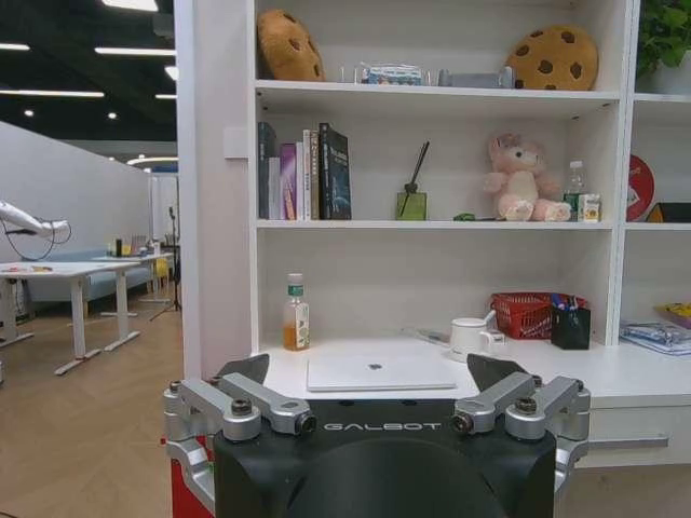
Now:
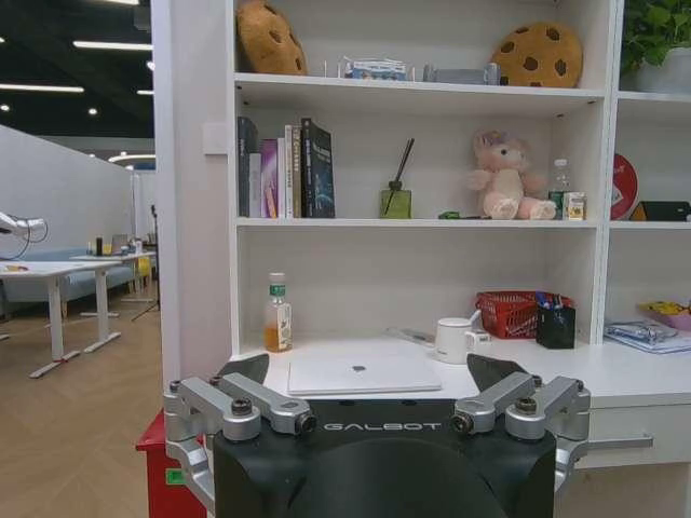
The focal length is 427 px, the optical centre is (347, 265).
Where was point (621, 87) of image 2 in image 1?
[637, 89]
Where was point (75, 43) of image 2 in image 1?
[96, 50]
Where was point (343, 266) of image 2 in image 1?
[360, 266]
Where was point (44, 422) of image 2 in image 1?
[69, 417]
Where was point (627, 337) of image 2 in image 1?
[643, 338]
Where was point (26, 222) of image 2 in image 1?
[51, 224]
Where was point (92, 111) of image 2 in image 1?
[112, 115]
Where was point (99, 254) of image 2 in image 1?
[119, 255]
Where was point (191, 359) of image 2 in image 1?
[212, 357]
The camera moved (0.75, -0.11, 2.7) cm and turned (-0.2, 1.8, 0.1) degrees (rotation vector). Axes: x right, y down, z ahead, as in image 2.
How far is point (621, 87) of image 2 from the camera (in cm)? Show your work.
Same point in image 1: (637, 89)
Lens distortion: small
Without the rotation = (637, 89) rotated by (0.2, -1.8, -0.1) degrees = (618, 90)
Parallax in x = 618 − 621 = -3 px, too small to triangulate
Depth by eye ≈ 132.7 cm
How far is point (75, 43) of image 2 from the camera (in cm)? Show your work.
Same point in image 1: (96, 50)
Lens distortion: small
Without the rotation = (96, 50) rotated by (0.2, -1.8, -0.1) degrees = (77, 44)
Parallax in x = 77 − 75 = 2 px, too small to triangulate
Depth by eye ≈ 575.0 cm
